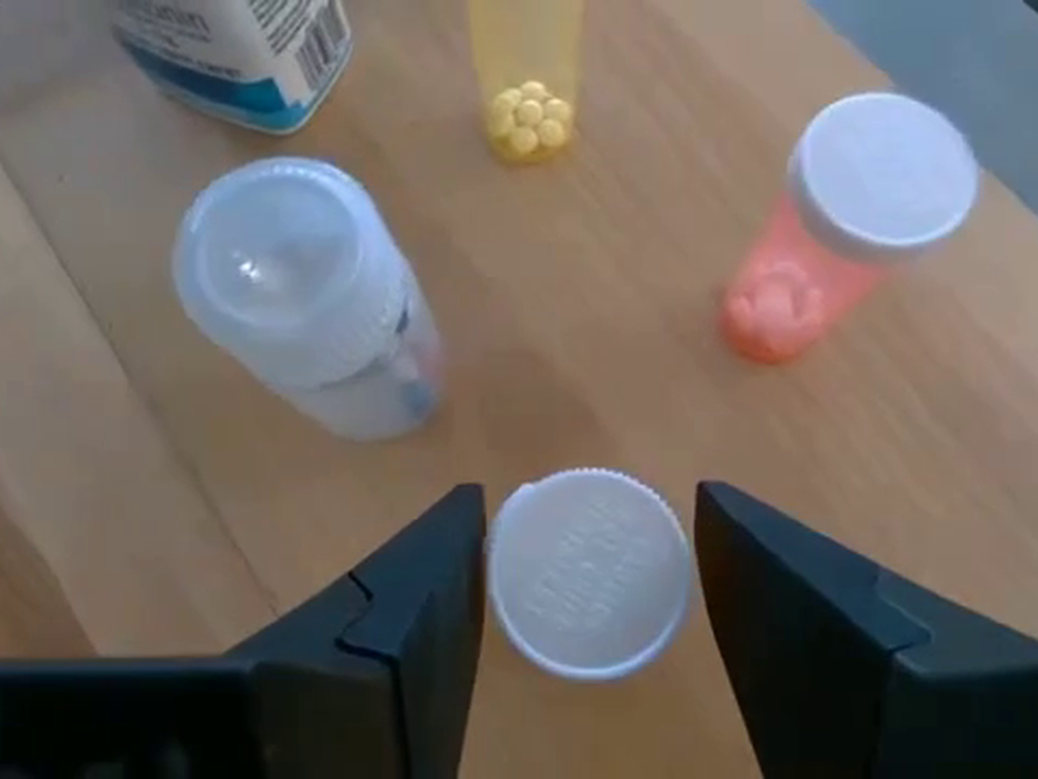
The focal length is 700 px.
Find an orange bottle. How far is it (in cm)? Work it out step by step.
Pixel: (582, 574)
Edges: (590, 468), (590, 680)
Size in the image = 680 - 468 = 212 px
Actual size ≈ 2.6 cm
Distance = focal length × actual size / size in the image = 700 × 2.6 / 212 = 8.6 cm
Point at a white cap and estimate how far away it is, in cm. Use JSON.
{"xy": [846, 217], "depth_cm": 10.1}
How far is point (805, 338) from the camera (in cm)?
14.8
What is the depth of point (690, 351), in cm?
16.0
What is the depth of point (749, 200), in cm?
17.0
